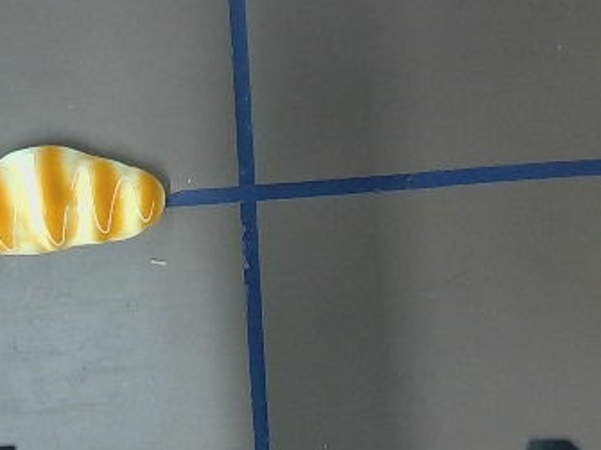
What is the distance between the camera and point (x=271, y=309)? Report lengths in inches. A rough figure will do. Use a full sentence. Point (x=271, y=309) has a depth from the camera of 20 inches.
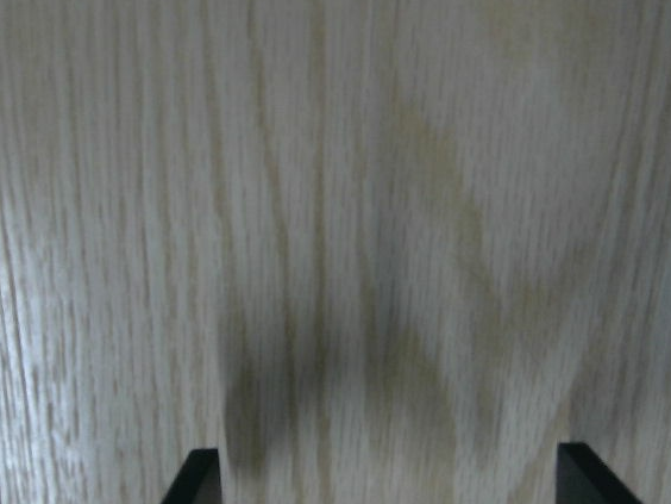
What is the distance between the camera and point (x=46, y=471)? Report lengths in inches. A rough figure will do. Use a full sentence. Point (x=46, y=471) has a depth from the camera of 7 inches.
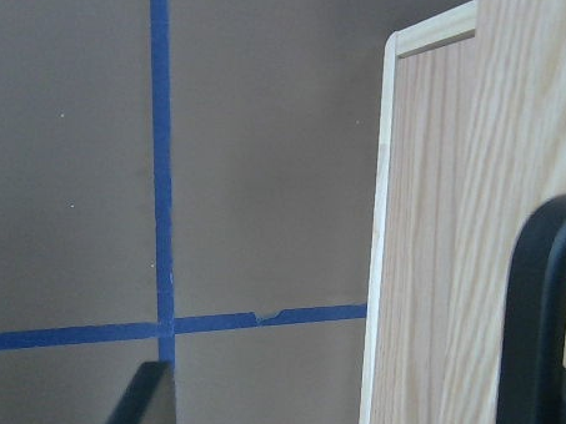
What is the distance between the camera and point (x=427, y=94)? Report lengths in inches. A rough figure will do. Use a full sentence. Point (x=427, y=94) has a depth from the camera of 12 inches.
